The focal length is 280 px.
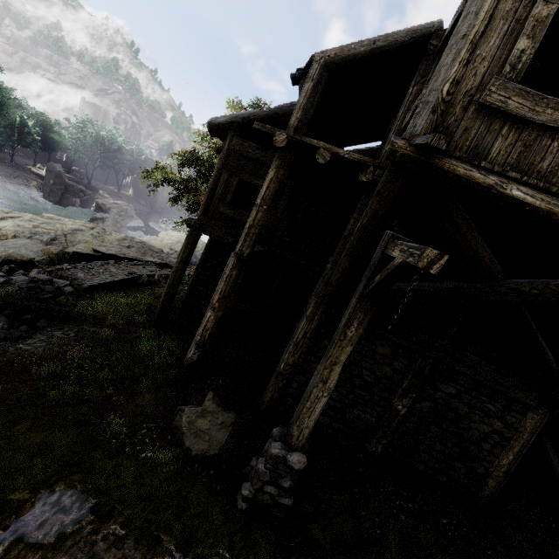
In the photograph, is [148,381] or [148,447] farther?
[148,381]

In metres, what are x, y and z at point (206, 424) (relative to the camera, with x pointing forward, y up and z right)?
(5.55, -2.89, -1.45)

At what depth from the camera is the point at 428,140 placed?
3312 millimetres

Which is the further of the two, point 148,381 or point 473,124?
point 148,381

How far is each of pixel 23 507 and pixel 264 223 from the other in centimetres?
589

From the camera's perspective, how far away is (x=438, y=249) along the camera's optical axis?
5742 millimetres

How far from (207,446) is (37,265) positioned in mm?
14044

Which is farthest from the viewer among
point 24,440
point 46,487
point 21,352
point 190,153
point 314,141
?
point 190,153

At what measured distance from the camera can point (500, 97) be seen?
134 inches

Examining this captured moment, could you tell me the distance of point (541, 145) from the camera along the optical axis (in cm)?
345

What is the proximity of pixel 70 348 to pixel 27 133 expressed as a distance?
161 ft

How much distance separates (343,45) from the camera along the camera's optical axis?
5652mm

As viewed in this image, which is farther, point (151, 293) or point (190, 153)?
point (190, 153)

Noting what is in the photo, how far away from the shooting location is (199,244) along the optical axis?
3234 centimetres

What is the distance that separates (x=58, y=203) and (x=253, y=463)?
47022 millimetres

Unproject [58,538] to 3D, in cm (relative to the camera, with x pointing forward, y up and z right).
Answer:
(328, -304, -259)

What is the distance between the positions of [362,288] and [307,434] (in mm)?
2411

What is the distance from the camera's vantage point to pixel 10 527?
325cm

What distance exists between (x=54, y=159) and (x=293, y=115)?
244 ft

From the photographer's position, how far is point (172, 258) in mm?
24500

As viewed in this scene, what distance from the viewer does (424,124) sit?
142 inches

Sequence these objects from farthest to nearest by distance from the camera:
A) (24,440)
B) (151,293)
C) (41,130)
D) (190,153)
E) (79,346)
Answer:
1. (41,130)
2. (190,153)
3. (151,293)
4. (79,346)
5. (24,440)

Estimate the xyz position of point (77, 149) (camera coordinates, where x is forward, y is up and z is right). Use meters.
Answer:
(49.81, 23.12, -36.04)
